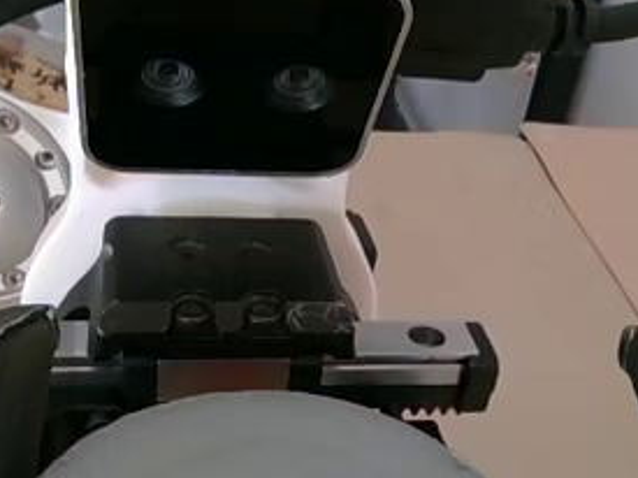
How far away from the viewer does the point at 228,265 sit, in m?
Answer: 0.133 m, roughly.
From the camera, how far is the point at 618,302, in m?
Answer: It's roughly 0.495 m from the lens.
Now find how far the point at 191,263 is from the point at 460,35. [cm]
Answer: About 5.8 cm apart.
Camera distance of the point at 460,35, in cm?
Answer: Depth: 15.0 cm.
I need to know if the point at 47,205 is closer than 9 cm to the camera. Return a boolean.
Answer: false
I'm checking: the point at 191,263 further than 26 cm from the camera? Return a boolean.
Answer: false
